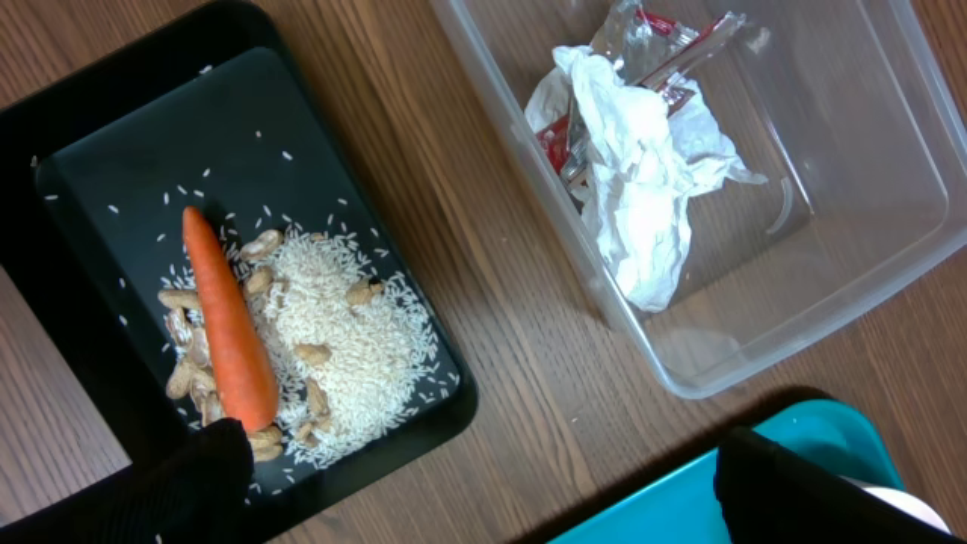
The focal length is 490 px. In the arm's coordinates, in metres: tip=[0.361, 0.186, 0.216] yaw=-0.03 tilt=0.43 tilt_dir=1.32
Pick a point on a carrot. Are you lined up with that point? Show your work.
Carrot: pixel (239, 360)
Where the gripper would land: (450, 311)
Offset right in the image ≈ -0.121 m
Offset up in the image ≈ -0.025 m
Image right, in the arm's axes = (cos(yaw), sin(yaw)) = (cos(-0.03), sin(-0.03)) = (1.000, -0.030)
Image up, in the arm's axes = (-sin(yaw), cos(yaw)) = (0.030, 1.000)
Move = offset right × image right + offset up × image up = -0.121 × (1.000, -0.030) + (-0.025) × (0.030, 1.000) = (-0.122, -0.021) m
Goal = tip + move = (0.361, 0.186) + (-0.122, -0.021) = (0.239, 0.165) m
Distance to move = √((-0.122)² + (-0.021)²) = 0.124 m
Lined up (within 0.02 m)? 0.124 ≥ 0.02, so no
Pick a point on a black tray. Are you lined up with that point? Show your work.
Black tray: pixel (115, 136)
Where the gripper would land: (450, 311)
Offset right in the image ≈ -0.201 m
Offset up in the image ≈ 0.105 m
Image right, in the arm's axes = (cos(yaw), sin(yaw)) = (cos(-0.03), sin(-0.03)) = (1.000, -0.030)
Image up, in the arm's axes = (-sin(yaw), cos(yaw)) = (0.030, 1.000)
Move = offset right × image right + offset up × image up = -0.201 × (1.000, -0.030) + 0.105 × (0.030, 1.000) = (-0.198, 0.111) m
Goal = tip + move = (0.361, 0.186) + (-0.198, 0.111) = (0.163, 0.297) m
Distance to move = √((-0.198)² + 0.111²) = 0.227 m
Lined up (within 0.02 m)? 0.227 ≥ 0.02, so no
